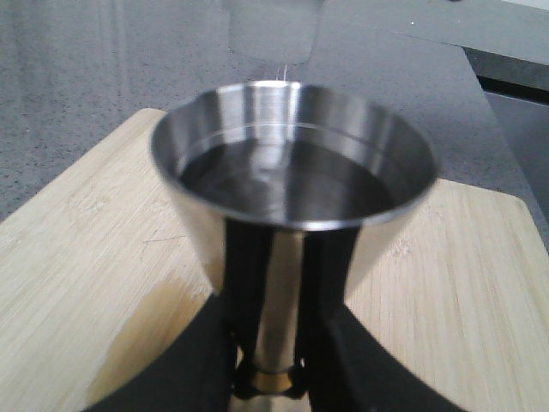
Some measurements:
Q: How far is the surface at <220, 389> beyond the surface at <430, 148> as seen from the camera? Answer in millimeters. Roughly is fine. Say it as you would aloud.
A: Twenty-three millimetres
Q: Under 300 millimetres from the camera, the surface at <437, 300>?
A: Yes
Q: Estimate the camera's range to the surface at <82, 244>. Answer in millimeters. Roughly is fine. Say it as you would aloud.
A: One hundred ninety-seven millimetres
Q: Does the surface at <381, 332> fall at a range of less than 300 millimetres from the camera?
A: Yes
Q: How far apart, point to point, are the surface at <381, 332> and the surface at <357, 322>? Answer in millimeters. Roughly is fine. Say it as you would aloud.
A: One hundred millimetres
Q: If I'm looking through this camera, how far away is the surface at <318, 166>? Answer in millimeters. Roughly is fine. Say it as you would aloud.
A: Eighty-eight millimetres
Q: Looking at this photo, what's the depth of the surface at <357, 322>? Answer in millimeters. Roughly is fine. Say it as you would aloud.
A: Ninety-two millimetres
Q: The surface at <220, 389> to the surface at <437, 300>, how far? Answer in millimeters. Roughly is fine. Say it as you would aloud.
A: One hundred forty-three millimetres
